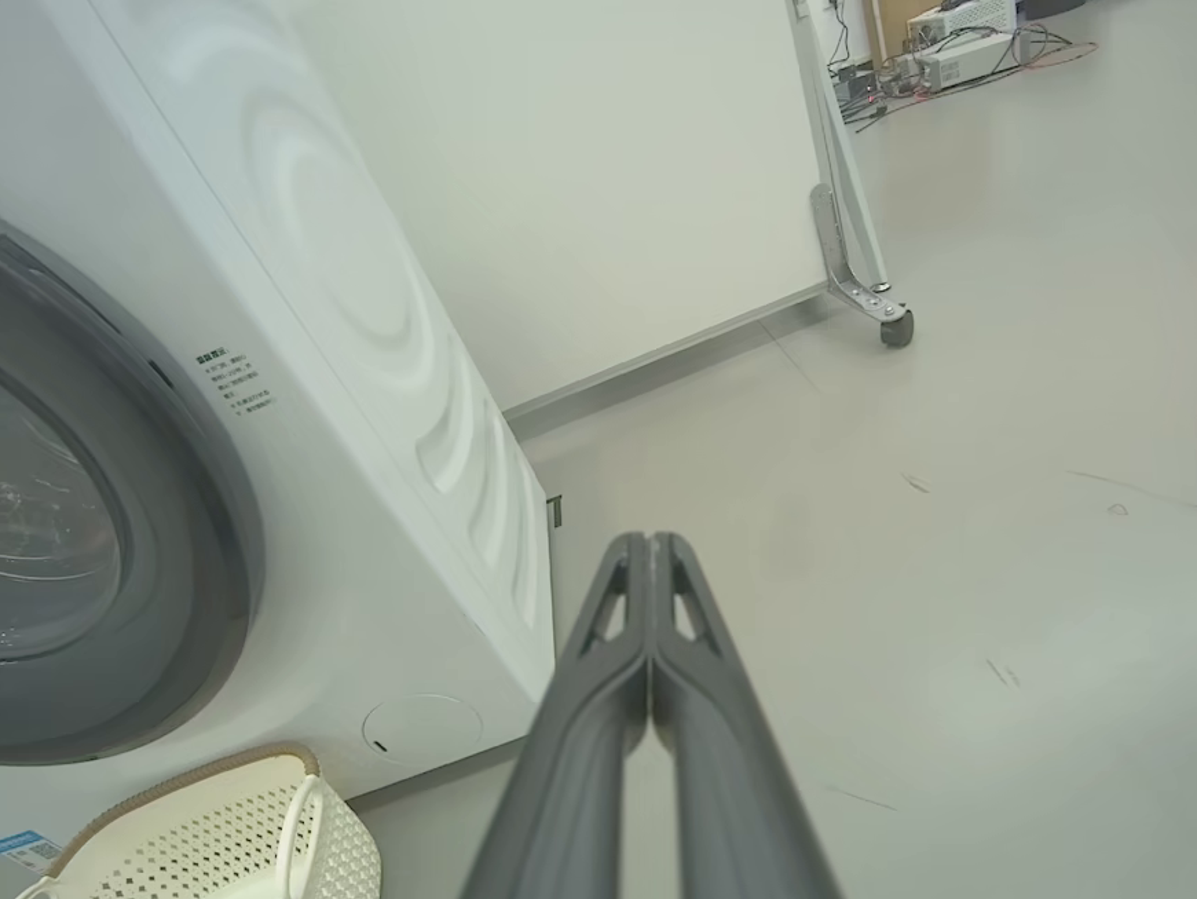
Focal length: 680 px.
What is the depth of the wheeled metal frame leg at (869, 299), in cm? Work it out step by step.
Real span ≈ 24.1 cm
Opposite edges: (813, 212), (900, 347)
Apparent span = √((900 − 813)² + (347 − 212)²) = 161 px
Distance = focal length × real span ÷ apparent span = 680 × 24.1 ÷ 161 = 101.8 cm
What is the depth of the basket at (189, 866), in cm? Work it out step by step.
Real span ≈ 27.8 cm
Opposite edges: (50, 866), (379, 866)
Apparent span = 379 − 50 = 329 px
Distance = focal length × real span ÷ apparent span = 680 × 27.8 ÷ 329 = 57.5 cm
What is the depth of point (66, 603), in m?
0.51
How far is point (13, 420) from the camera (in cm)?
43.1
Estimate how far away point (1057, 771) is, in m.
0.47
